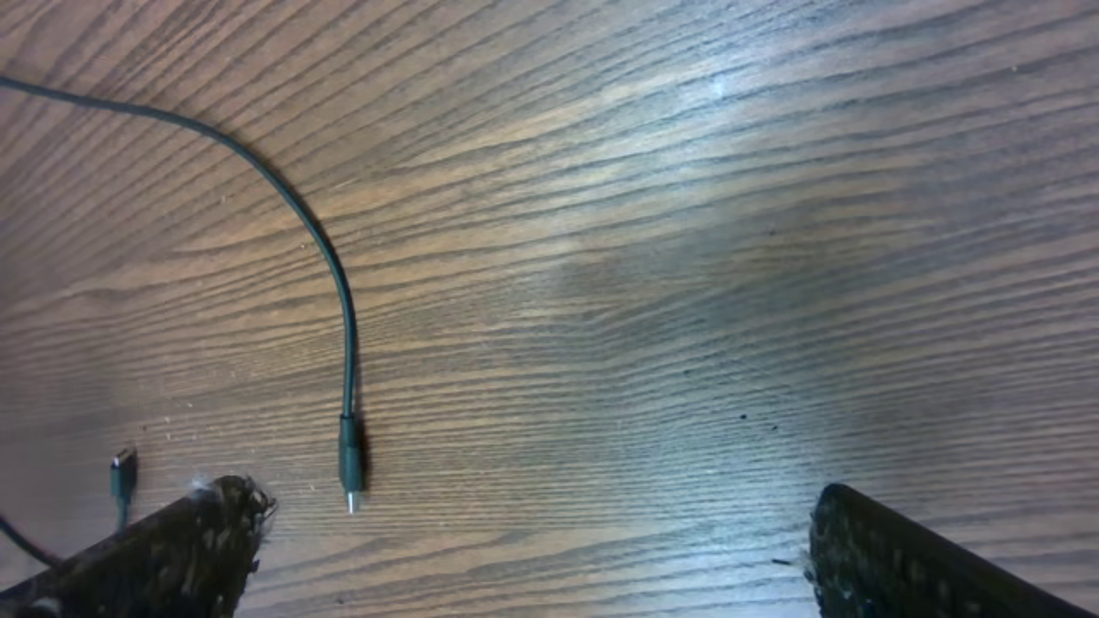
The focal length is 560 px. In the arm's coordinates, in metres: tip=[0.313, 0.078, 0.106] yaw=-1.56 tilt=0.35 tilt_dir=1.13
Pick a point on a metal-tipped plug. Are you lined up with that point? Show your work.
Metal-tipped plug: pixel (349, 430)
Where the gripper would land: (645, 320)
Offset right in the image ≈ -0.131 m
Offset up in the image ≈ -0.066 m
Image right, in the arm's axes = (cos(yaw), sin(yaw)) = (cos(-1.56), sin(-1.56)) = (0.011, -1.000)
Image up, in the arm's axes = (-sin(yaw), cos(yaw)) = (1.000, 0.011)
Move = offset right * image right + offset up * image up = -0.131 * (0.011, -1.000) + (-0.066) * (1.000, 0.011) = (-0.067, 0.130) m
Target = tip + move = (0.313, 0.078) + (-0.067, 0.130) = (0.246, 0.208) m
Length of the move = sqrt((-0.067)^2 + 0.130^2) = 0.146 m
Lined up (within 0.02 m)? 0.146 >= 0.02, so no
